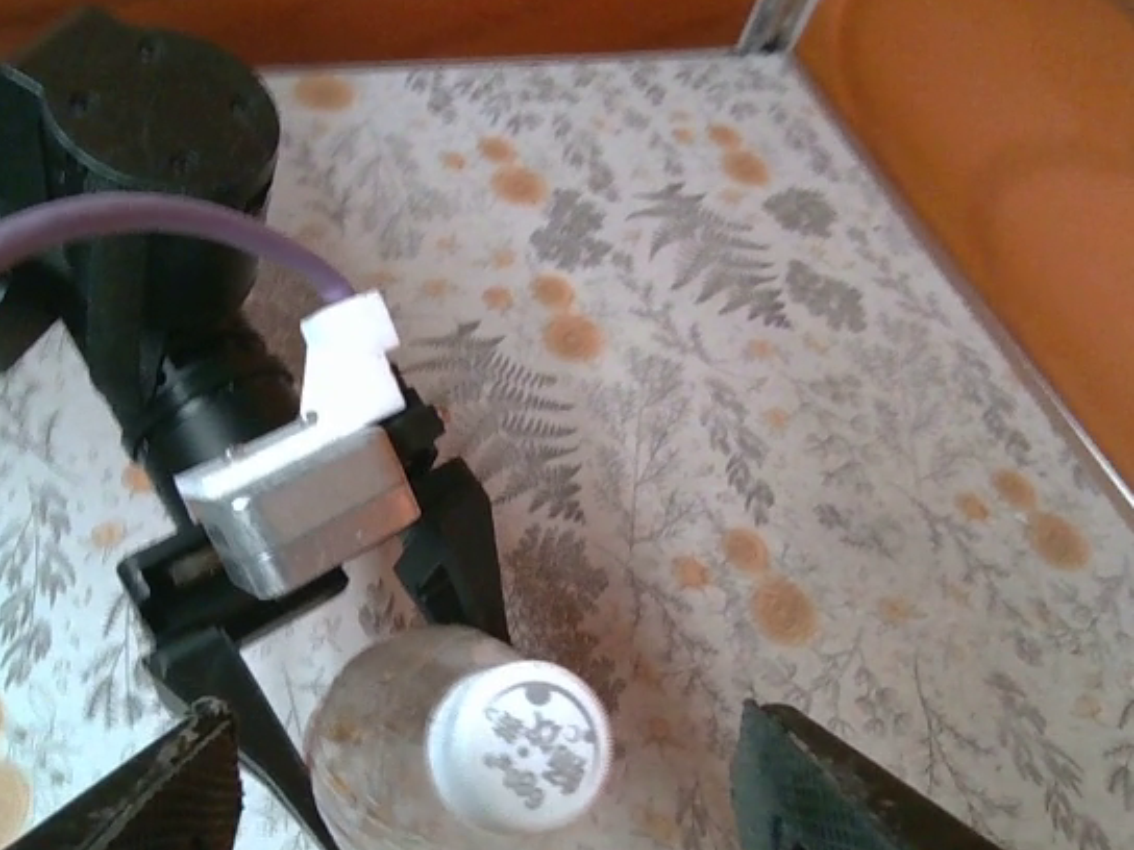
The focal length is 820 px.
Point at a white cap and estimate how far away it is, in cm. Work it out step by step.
Location: (522, 742)
Opposite edges: (426, 746), (609, 746)
Apparent span = 609 - 426 = 183 px
Actual span ≈ 3.2 cm
Distance = focal length · actual span / apparent span = 820 · 3.2 / 183 = 14.3 cm
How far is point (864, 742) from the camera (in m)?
0.419
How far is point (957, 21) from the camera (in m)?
0.625
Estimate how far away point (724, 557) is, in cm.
46.4
